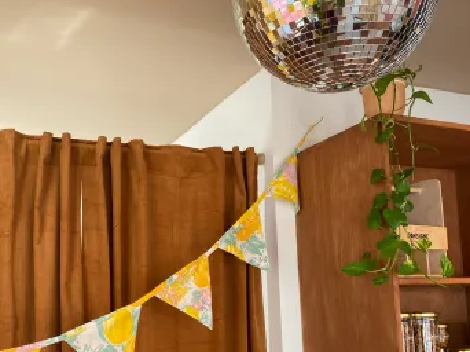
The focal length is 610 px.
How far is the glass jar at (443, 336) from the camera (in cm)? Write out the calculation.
Endpoints: (443, 323), (444, 348)
Physical size ~ 8.0 cm
Size in the image = sqrt((444 - 443)**2 + (348 - 323)**2) = 25 px
Depth = focal length * physical size / size in the image = 610 * 8.0 / 25 = 195.2 cm
